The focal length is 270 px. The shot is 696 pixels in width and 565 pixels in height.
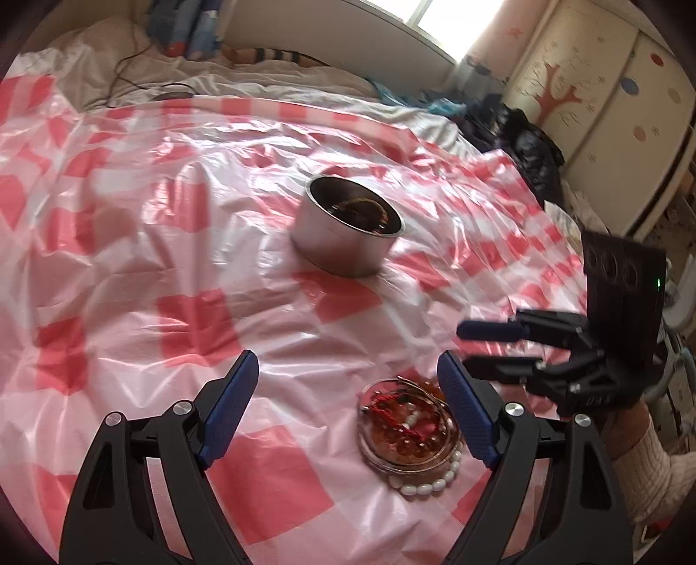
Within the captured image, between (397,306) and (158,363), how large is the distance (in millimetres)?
189

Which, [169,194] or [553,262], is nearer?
[169,194]

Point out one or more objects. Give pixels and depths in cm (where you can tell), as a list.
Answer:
- round metal tin (348,226): 20.4 cm
- red-checked plastic sheet (183,313): 15.6 cm
- wardrobe (609,109)

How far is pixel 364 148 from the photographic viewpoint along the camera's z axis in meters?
0.486

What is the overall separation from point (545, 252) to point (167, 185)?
77.7 centimetres

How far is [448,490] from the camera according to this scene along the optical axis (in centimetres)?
12.6

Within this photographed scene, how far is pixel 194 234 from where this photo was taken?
18.5cm

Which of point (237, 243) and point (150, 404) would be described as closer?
point (150, 404)

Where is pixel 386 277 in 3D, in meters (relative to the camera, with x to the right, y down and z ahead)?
(0.039, -0.005, 0.254)

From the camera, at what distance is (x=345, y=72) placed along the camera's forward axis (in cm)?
81.8

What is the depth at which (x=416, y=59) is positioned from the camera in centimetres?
93.4

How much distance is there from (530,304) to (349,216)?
28.9 centimetres

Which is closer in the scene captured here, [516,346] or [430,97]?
[516,346]

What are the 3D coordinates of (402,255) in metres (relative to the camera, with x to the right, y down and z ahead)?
(0.062, -0.031, 0.290)

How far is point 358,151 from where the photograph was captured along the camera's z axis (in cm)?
46.9

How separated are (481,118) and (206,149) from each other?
4.559ft

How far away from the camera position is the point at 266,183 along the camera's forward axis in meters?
0.281

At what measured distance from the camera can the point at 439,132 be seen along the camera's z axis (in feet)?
2.723
